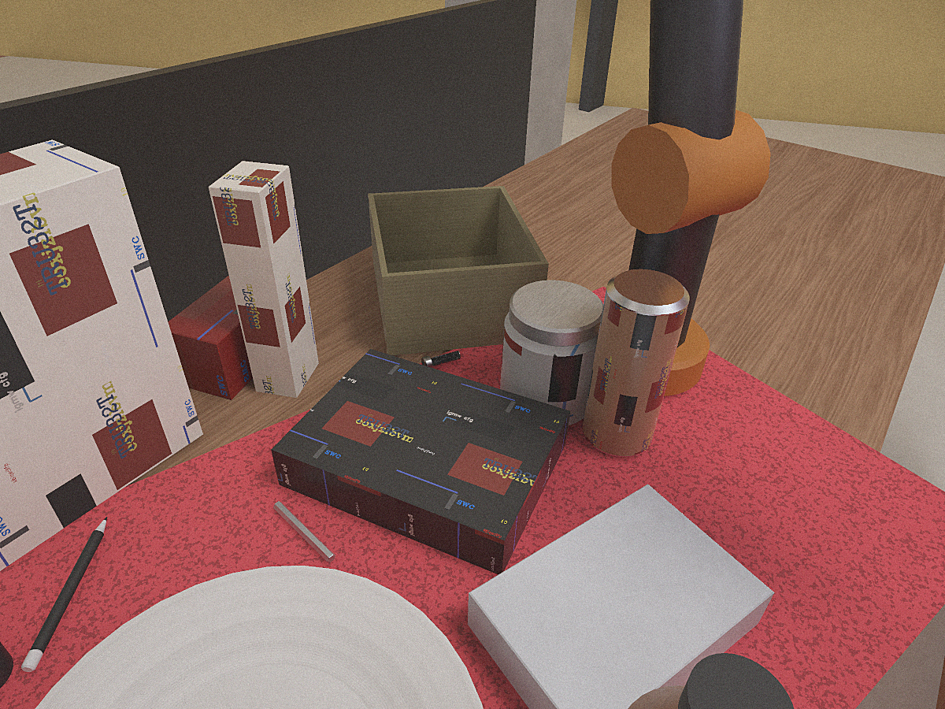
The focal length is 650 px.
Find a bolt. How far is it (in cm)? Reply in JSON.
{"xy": [440, 359], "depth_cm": 56.2}
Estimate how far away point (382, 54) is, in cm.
95.3
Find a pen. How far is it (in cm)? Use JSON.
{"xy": [63, 600], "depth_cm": 37.7}
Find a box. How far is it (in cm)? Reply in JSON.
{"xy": [427, 456], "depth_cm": 43.3}
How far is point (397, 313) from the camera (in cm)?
55.4
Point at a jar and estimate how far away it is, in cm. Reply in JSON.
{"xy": [551, 344], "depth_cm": 45.8}
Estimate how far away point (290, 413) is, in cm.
52.1
